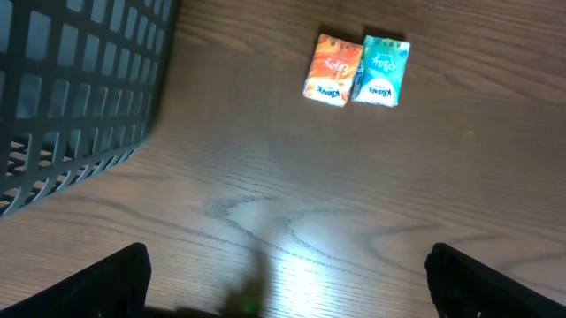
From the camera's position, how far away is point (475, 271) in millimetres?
73

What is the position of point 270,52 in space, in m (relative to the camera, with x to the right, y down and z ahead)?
(-0.020, -0.136, 0.363)

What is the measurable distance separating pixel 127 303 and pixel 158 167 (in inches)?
13.02

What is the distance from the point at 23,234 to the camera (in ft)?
1.359

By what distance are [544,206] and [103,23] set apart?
1.716 ft

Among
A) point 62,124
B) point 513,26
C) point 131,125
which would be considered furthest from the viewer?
point 513,26

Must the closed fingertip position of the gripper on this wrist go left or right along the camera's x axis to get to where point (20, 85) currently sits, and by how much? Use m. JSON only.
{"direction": "left", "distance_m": 0.140}

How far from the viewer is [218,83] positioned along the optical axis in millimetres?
371

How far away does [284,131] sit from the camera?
375mm

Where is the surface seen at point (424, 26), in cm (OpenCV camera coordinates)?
(17.0, -16.4, 35.0)

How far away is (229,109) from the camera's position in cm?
37.5

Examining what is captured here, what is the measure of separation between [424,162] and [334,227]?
0.478 ft

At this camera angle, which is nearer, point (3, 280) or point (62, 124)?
point (62, 124)

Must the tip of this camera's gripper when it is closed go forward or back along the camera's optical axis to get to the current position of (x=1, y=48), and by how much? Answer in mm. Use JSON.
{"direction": "forward", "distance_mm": 40}

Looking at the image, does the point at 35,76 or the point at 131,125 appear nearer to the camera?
the point at 35,76

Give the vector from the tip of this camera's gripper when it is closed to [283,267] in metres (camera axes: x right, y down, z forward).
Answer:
(-0.002, 0.116, 0.304)

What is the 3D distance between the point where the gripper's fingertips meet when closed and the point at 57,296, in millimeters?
59

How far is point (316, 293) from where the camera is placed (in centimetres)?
40.2

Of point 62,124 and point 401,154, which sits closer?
point 62,124

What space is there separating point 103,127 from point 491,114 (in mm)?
434

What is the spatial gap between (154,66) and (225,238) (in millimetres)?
236

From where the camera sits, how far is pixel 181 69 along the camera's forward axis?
371mm

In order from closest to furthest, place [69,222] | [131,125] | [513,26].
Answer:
[131,125], [513,26], [69,222]

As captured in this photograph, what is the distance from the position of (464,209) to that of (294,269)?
0.241 m

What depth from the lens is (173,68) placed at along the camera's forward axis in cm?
37.2

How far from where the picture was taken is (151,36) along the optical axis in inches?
11.64

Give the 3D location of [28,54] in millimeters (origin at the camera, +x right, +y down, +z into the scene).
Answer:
(-136, -56, 151)
